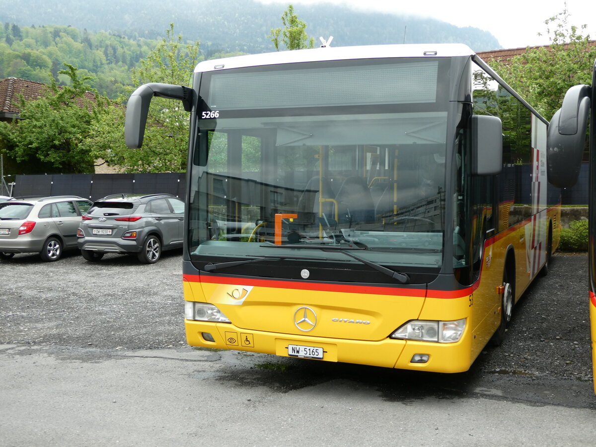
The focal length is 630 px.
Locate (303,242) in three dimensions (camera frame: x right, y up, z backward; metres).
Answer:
(0.04, -0.15, -5.07)

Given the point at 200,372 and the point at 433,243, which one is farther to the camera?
the point at 200,372

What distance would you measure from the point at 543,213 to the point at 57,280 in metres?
9.11

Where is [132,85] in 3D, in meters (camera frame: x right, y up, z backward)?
(-7.11, 5.93, -27.22)

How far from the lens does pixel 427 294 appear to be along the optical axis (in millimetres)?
4711

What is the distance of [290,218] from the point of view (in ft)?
16.8

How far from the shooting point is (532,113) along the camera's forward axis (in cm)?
870

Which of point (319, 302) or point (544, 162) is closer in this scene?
point (319, 302)

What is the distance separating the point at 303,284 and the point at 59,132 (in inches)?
1267

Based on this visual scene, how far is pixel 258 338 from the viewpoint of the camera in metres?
5.27

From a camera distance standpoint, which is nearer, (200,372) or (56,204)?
(200,372)

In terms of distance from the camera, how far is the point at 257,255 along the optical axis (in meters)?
5.24

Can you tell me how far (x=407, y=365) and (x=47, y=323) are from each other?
225 inches

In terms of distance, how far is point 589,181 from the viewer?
15.0 ft

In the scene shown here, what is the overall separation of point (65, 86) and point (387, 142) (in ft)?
112

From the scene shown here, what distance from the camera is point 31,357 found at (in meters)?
6.85

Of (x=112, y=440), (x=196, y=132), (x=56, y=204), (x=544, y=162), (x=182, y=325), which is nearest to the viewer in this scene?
(x=112, y=440)

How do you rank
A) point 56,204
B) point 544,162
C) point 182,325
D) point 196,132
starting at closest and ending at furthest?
point 196,132 < point 182,325 < point 544,162 < point 56,204

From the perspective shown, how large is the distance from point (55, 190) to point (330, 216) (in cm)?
2537

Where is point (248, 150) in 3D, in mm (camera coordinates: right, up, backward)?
(-414, 604, -5250)

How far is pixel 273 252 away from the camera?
5176 millimetres

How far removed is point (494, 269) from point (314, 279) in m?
2.07

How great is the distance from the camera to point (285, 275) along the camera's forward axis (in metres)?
5.11
